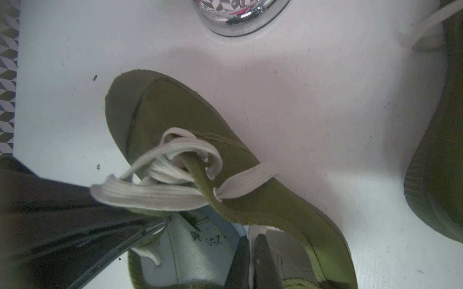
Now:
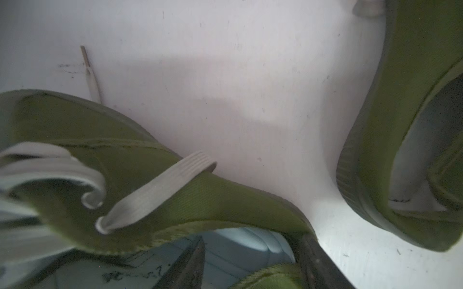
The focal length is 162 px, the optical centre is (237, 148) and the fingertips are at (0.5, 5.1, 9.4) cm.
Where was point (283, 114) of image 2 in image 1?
[346, 135]
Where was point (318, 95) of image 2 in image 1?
[380, 119]
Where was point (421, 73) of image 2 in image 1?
out of view
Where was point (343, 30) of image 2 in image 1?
[402, 63]
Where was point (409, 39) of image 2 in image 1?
out of view
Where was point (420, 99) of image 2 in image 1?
out of view
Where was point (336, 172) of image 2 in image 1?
[404, 186]
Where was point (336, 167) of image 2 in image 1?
[403, 183]
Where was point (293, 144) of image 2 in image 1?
[357, 162]
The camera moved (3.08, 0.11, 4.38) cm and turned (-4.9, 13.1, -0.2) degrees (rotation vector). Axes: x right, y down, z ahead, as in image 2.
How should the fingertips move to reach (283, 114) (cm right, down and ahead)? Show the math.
Same point in image 1: (346, 135)
Lens distortion: small
Without the rotation = (346, 135) rotated by (4.9, -13.1, 0.2) degrees = (299, 123)
Parallax in x = 299 − 283 = 16 px
Pixels from centre = 299 − 237 = 62 px
Depth = (focal length × move right − pixels from centre × move ahead) / parallax = (162 × 3.08 − 62 × 4.38) / 16 = (498.96 − 271.56) / 16 = 227.4 / 16 = 14.2 cm
Right of the camera ≈ 4.0 cm
Down from the camera ≈ -2.8 cm
Offset = (right, down, depth) − fingertips = (4.0, -2.8, 14.2) − (0.5, 5.1, 9.4) = (3.5, -7.9, 4.8) cm
Between the fingers? no
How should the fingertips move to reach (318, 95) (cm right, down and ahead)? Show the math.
Same point in image 1: (380, 119)
Lens distortion: small, but non-square pixels can throw off triangulation
Estimated depth ≈ 13.4 cm
Right of the camera ≈ 6.6 cm
Down from the camera ≈ -4.1 cm
Offset = (right, down, depth) − fingertips = (6.6, -4.1, 13.4) − (0.5, 5.1, 9.4) = (6.1, -9.2, 4.0) cm
Between the fingers? no
